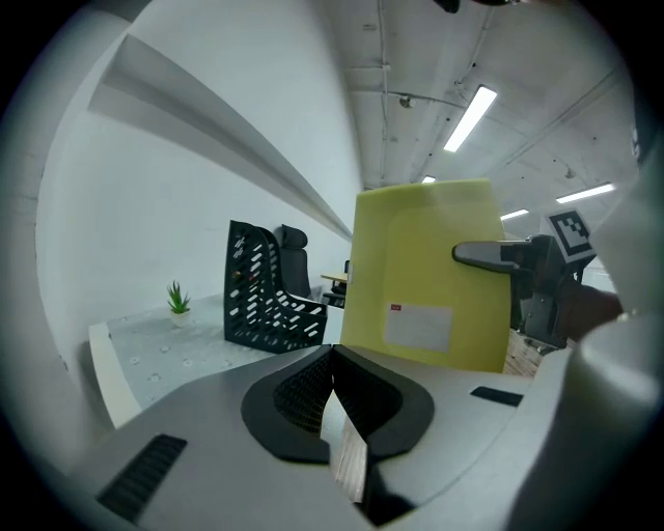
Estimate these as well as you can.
Depth estimate for the folder at pixel (425, 279), please.
Answer:
0.19 m
is the spot at (362, 355) nearer to camera compared to the file holder at pixel (269, 295)
Answer:
yep
If I'm looking through this camera, how far away is the spot at (299, 240)?
Answer:
1.22 m
Range to the spot at (404, 172)?
Answer:
3.25 m
Roughly how far is the file holder at pixel (269, 295) from the folder at pixel (425, 279) in the actual scene?
Answer:
0.31 m
What's the distance to the spot at (405, 158) from the camera position?
Answer:
2.74 m
Seen from the camera, which is farther off, the spot at (285, 317) or the spot at (305, 204)?
Answer:
the spot at (305, 204)
what is distance of the spot at (448, 165) to the camera
Answer:
2.53 m
